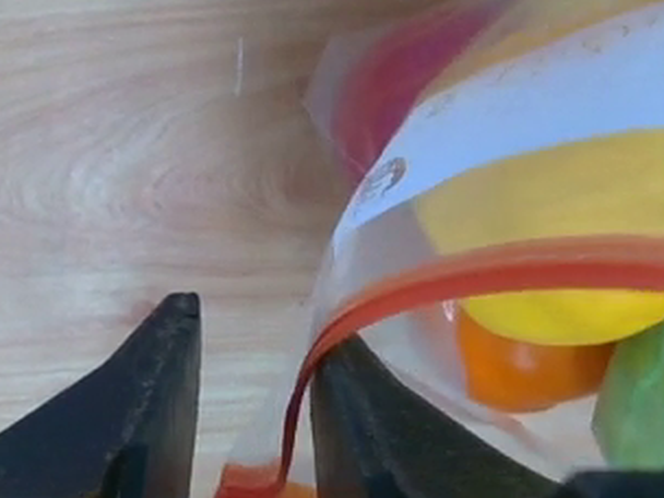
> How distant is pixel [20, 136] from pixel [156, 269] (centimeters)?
Best guess: 7.4 cm.
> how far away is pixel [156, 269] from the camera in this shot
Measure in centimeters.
I'd say 33.8 cm.
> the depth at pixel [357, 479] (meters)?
That's 0.083 m.
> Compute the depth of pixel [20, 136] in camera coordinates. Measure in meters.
Depth: 0.320 m.
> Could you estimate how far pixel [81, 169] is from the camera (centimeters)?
Estimated at 32.6 cm.
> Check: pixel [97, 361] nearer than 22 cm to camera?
No.
